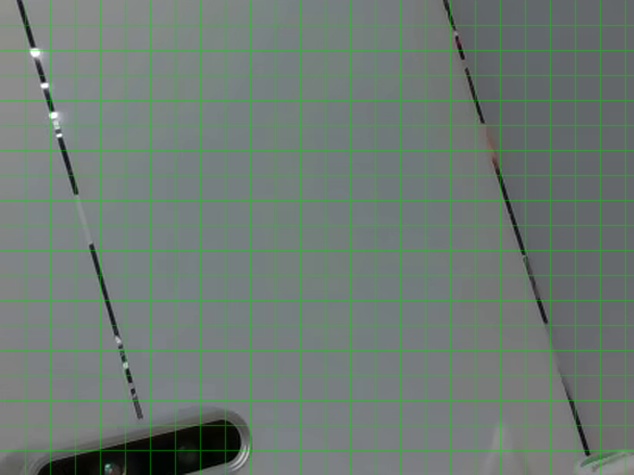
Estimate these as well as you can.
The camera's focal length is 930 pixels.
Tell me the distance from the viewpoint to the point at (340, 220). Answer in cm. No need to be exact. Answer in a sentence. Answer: The point at (340, 220) sits 89 cm from the camera.
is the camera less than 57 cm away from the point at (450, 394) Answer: no
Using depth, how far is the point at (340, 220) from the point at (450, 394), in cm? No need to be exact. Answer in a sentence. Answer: As the crow flies, the point at (340, 220) to the point at (450, 394) is 20 cm.
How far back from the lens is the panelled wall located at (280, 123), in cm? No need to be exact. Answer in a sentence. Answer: The depth of the panelled wall located at (280, 123) is 87 cm.
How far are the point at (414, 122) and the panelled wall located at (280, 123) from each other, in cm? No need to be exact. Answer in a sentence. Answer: Measured point to point, the point at (414, 122) and the panelled wall located at (280, 123) are 13 cm apart.
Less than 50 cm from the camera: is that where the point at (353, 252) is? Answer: no
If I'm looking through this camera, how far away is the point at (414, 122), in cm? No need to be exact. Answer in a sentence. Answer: The depth of the point at (414, 122) is 91 cm.
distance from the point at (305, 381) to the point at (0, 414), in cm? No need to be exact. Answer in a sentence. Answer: A straight line from the point at (305, 381) to the point at (0, 414) would be 27 cm long.
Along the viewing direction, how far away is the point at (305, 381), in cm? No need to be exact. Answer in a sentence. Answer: Measured from the camera, the point at (305, 381) is 88 cm away.
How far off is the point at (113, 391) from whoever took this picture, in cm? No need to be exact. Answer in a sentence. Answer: The camera depth at the point at (113, 391) is 84 cm.
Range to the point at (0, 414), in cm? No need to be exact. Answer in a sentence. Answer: The distance between the camera and the point at (0, 414) comes out to 81 cm.
